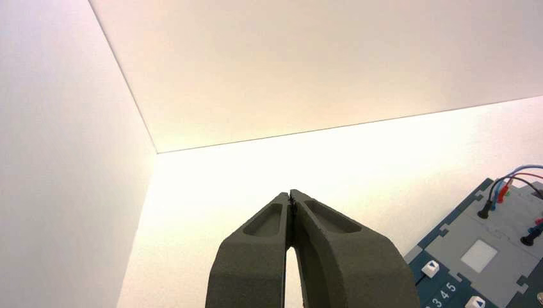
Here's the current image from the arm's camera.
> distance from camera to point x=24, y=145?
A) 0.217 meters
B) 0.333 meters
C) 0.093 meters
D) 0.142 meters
B)
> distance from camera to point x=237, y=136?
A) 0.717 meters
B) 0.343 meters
A)
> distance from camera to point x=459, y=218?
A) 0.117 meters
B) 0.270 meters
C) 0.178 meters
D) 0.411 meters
D)
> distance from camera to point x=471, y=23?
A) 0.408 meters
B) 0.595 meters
B)
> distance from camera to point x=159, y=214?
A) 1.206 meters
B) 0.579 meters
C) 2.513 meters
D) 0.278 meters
B)
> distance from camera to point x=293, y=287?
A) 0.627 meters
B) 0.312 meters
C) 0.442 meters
C)
